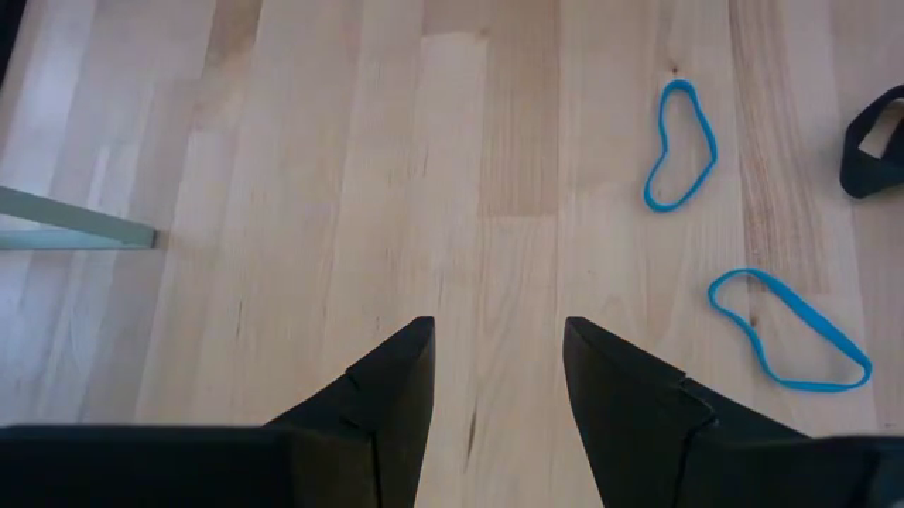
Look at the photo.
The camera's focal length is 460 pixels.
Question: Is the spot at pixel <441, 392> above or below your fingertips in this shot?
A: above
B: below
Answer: B

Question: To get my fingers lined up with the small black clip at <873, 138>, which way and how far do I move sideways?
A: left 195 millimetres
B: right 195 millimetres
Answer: B

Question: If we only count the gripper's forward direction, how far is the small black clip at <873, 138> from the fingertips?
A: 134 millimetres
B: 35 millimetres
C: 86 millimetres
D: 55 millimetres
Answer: A

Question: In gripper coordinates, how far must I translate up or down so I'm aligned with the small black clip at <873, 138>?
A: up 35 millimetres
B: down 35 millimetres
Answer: A

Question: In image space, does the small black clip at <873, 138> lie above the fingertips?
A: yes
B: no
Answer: A

